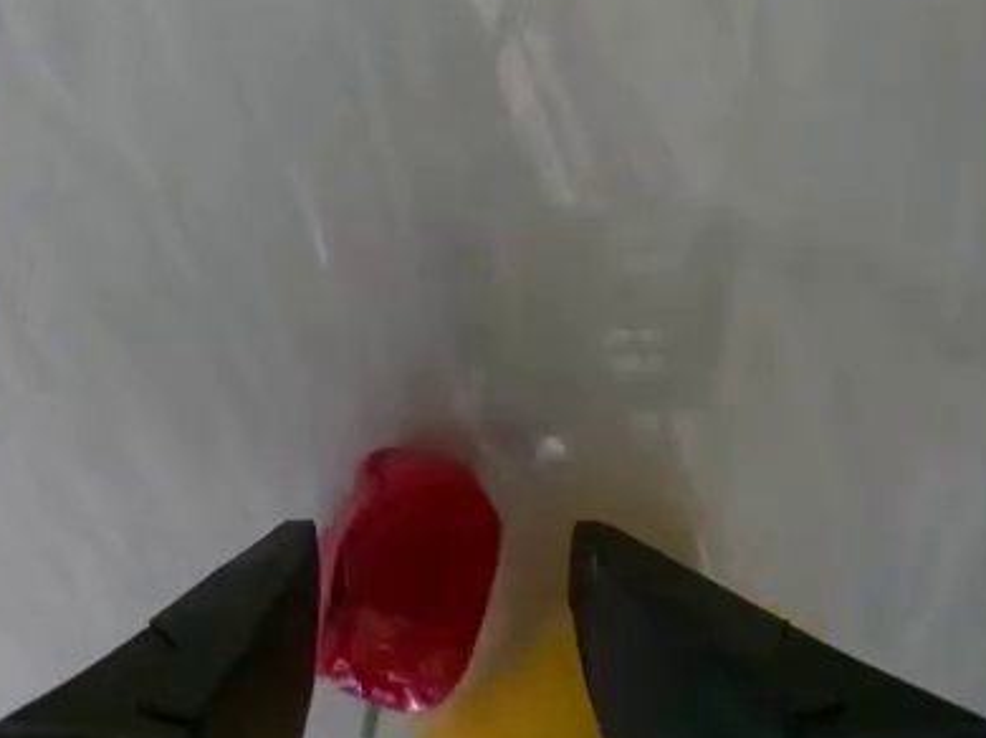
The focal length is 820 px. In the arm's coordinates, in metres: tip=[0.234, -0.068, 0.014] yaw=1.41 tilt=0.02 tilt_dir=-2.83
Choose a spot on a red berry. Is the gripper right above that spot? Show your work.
Red berry: pixel (408, 574)
Where the gripper would land: (453, 554)
Error right in the picture ≈ -0.007 m
Error up in the picture ≈ -0.002 m
Picture right, in the arm's axes = (cos(yaw), sin(yaw)) = (cos(1.41), sin(1.41)) = (0.160, 0.987)
Picture up, in the arm's axes = (-sin(yaw), cos(yaw)) = (-0.987, 0.160)
Move = error right × picture right + error up × picture up = -0.007 × (0.160, 0.987) + (-0.002) × (-0.987, 0.160) = (0.001, -0.007) m
Target = tip + move = (0.234, -0.068) + (0.001, -0.007) = (0.235, -0.075) m
Length of the move = √(0.001² + (-0.007)²) = 0.007 m
Lined up (within 0.02 m)? 0.007 < 0.02, so yes
